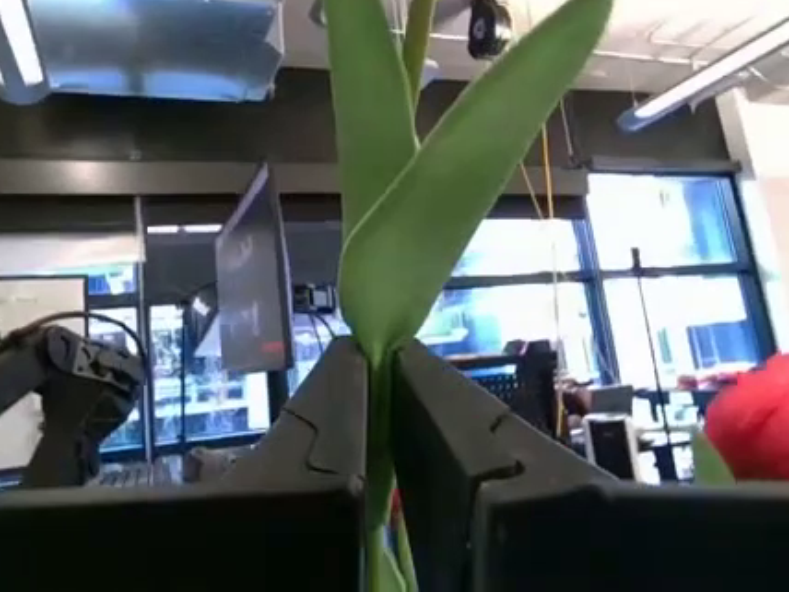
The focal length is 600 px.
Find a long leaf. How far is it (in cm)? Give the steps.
Position in the image: (371, 102)
Endpoints: (329, 82), (405, 73)
Span in the image = sqrt((405 - 329)**2 + (82 - 73)**2) = 77 px
Real span ~ 1.4 cm
Depth = focal length * real span / span in the image = 600 * 1.4 / 77 = 10.9 cm
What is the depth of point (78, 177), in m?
3.226
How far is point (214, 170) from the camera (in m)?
3.451
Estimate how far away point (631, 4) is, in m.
3.491
